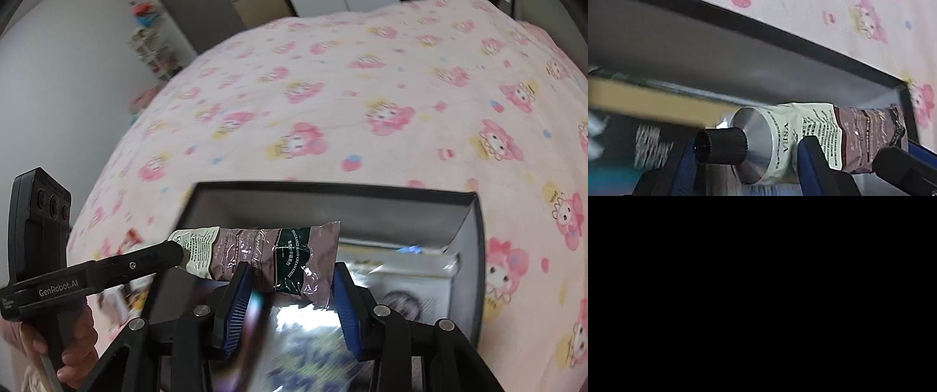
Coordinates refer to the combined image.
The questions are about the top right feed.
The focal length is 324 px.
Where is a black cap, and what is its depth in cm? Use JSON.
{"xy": [721, 145], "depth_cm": 11.4}
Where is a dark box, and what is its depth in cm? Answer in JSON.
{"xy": [747, 30], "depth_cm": 20.3}
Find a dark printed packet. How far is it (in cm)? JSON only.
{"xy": [621, 156], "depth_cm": 17.6}
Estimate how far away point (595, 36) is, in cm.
19.0
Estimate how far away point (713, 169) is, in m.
0.214
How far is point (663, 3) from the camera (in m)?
0.174
